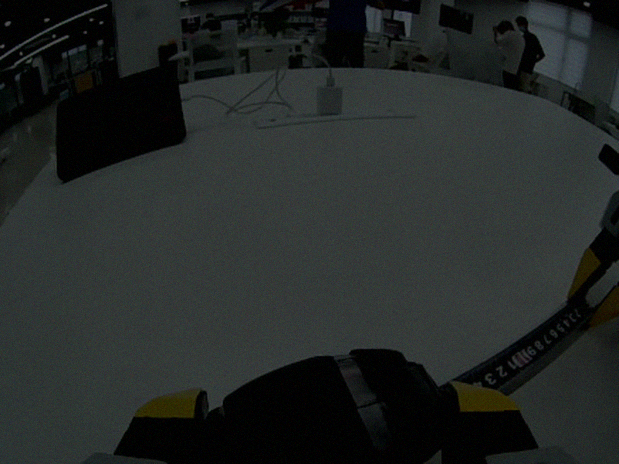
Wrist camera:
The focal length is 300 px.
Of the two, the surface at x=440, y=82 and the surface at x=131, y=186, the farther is the surface at x=440, y=82.
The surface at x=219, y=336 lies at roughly 17 cm from the camera.
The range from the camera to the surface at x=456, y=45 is 129 cm.
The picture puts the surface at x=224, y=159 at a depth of 36 cm.
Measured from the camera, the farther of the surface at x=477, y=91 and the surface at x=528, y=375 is the surface at x=477, y=91.
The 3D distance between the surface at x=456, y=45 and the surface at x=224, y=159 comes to 159 cm.
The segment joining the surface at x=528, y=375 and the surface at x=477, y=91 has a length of 104 cm.
